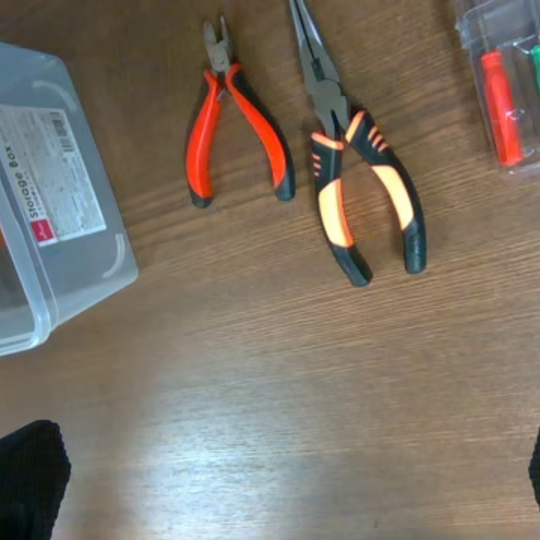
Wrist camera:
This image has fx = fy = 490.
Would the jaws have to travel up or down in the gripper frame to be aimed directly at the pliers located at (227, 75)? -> up
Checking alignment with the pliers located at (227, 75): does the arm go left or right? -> left
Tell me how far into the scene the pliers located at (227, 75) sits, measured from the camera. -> 0.280 metres
